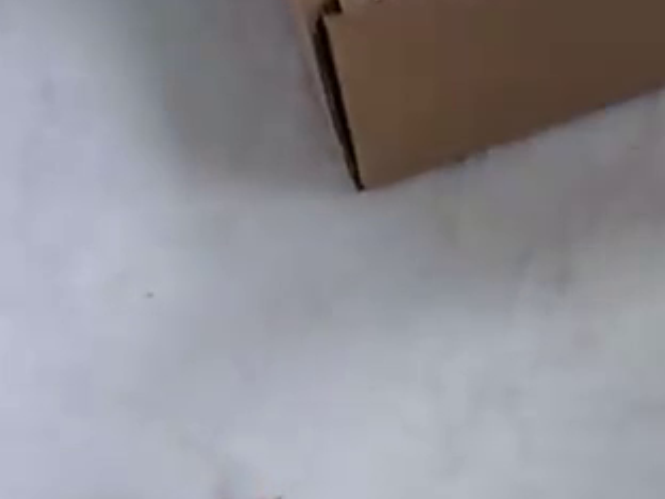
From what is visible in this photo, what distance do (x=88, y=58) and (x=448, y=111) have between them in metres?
0.082

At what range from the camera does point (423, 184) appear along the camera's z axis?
185mm

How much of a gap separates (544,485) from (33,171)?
11.8cm

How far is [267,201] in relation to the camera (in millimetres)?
188

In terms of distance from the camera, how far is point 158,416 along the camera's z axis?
0.562 feet

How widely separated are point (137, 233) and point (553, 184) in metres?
0.080

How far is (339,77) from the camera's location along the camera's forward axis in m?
0.158

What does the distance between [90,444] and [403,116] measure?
0.081m

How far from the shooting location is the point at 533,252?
0.176 meters

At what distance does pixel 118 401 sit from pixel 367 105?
0.069 metres

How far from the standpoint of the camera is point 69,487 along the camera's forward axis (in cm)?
16.8

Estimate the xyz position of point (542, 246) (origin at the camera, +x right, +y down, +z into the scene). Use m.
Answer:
(0.038, 0.000, 0.176)

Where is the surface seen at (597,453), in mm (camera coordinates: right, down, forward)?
(44, 34, 158)

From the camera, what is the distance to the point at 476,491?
0.158m

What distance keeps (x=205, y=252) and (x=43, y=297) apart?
3.3cm

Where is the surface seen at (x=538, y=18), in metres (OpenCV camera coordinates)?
(0.033, -0.037, 0.162)

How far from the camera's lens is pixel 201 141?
0.643 ft

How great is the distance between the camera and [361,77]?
159 mm
